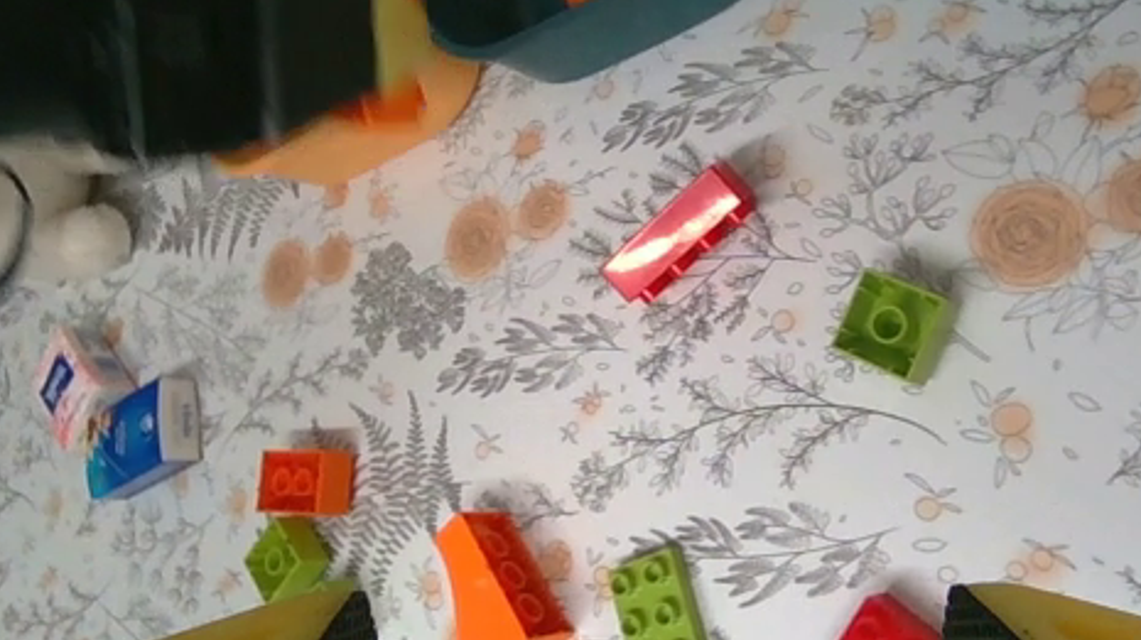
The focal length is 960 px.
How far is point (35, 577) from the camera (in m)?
0.628
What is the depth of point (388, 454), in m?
0.479
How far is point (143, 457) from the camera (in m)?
0.544
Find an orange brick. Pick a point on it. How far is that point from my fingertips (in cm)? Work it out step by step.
Where the fingertips would meet: pixel (662, 631), depth ≈ 9.3 cm
Orange brick: pixel (514, 624), depth ≈ 38.0 cm
Forward = object depth − fingertip depth = 38.0 − 9.3 = 28.7 cm
Right of the fingertips ≈ -5.5 cm
Down from the fingertips ≈ 10.6 cm
Distance = √(forward² + right² + down²) = √(28.7² + (-5.5)² + 10.6²) = 31.1 cm
